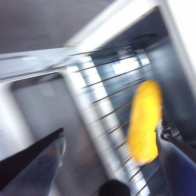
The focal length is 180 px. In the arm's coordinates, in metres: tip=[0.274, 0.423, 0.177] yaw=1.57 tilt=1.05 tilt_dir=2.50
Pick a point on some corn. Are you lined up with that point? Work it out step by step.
Corn: pixel (145, 123)
Spot straight below the gripper: (19, 149)
Offset right in the image ≈ 0.118 m
Offset up in the image ≈ 0.039 m
Image right, in the arm's axes = (cos(yaw), sin(yaw)) = (cos(1.57), sin(1.57)) = (0.001, 1.000)
Image up, in the arm's axes = (-sin(yaw), cos(yaw)) = (-1.000, 0.001)
Move = offset right × image right + offset up × image up = 0.118 × (0.001, 1.000) + 0.039 × (-1.000, 0.001) = (-0.039, 0.118) m
New position = tip + move = (0.274, 0.423) + (-0.039, 0.118) = (0.235, 0.541) m
Length of the move = √((-0.039)² + 0.118²) = 0.124 m
Lined up (within 0.02 m)? 0.124 ≥ 0.02, so no
